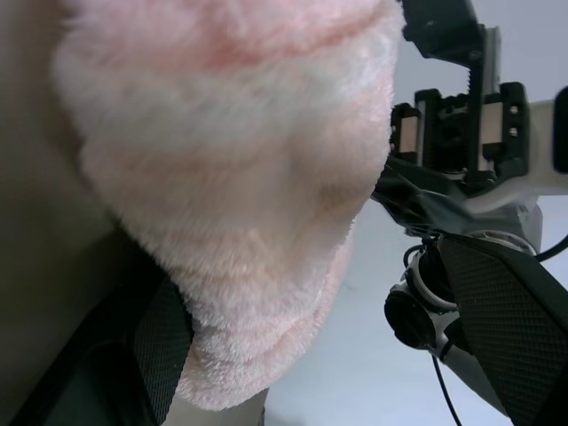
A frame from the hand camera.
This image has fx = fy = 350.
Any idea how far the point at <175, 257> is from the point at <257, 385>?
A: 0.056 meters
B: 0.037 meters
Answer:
A
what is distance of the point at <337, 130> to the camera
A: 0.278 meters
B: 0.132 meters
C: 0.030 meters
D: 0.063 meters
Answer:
D
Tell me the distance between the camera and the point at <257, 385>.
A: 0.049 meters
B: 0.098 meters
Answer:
B
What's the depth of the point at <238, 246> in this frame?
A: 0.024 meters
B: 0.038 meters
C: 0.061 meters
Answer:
C
